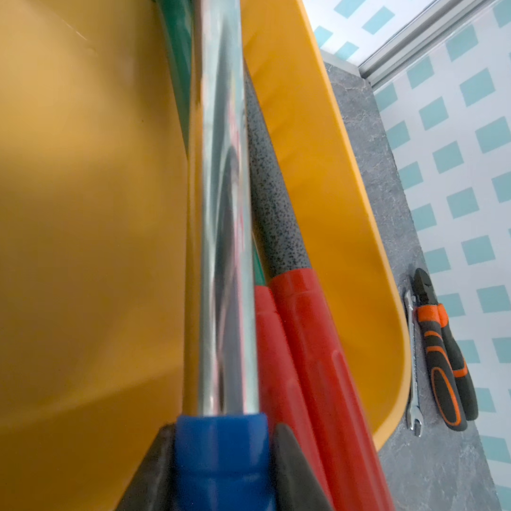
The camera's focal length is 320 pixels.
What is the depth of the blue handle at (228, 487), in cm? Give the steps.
Real size: about 2.4 cm
Edges: (175, 487), (272, 487)
Size in pixels = 272 - 175 = 97 px
Distance from the camera = focal length * real size / size in pixels = 320 * 2.4 / 97 = 7.9 cm
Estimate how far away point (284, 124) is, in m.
0.231
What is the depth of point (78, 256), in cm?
16.0
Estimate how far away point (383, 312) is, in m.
0.200
